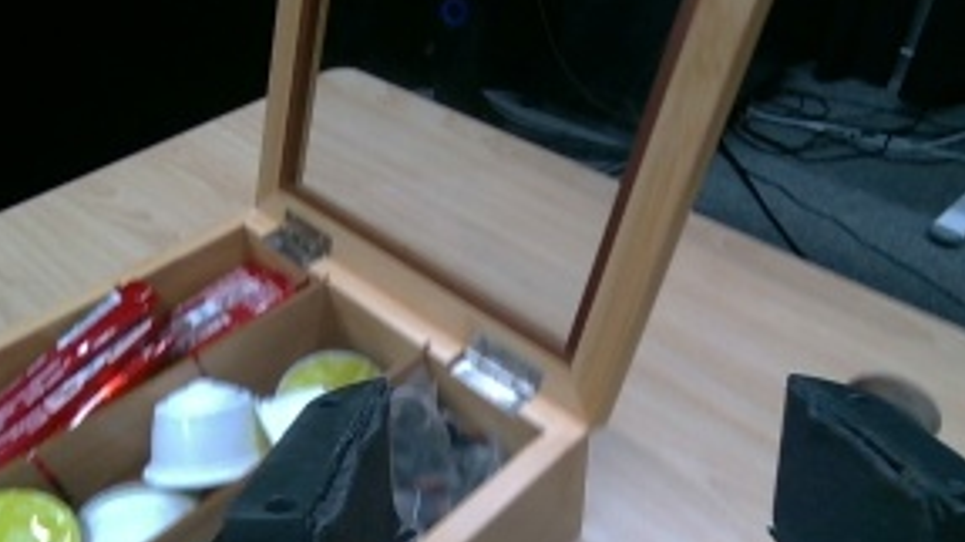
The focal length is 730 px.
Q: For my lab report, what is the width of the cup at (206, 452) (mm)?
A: About 41mm, judging by the image.
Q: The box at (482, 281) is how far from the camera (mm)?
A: Close to 314mm.
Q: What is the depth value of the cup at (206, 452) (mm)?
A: I'd estimate 285mm.
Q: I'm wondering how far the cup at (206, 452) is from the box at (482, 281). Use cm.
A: They're about 13.1cm apart.
